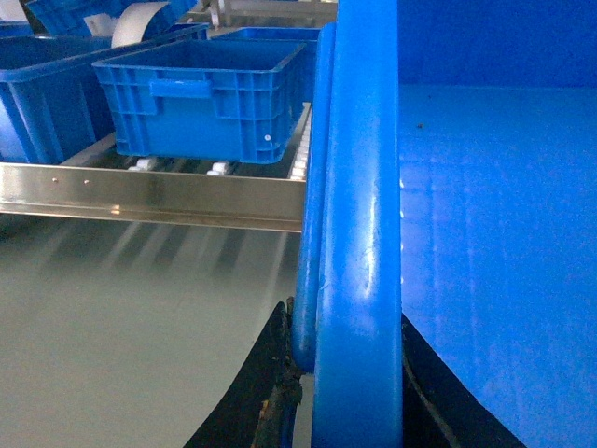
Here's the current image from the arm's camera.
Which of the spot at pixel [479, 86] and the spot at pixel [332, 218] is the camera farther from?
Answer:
That would be the spot at pixel [479, 86].
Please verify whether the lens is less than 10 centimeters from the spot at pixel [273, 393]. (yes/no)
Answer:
Yes.
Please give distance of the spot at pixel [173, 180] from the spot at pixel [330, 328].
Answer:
Looks like 61.9 centimeters.
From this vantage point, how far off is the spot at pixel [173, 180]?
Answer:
63.5 centimeters.
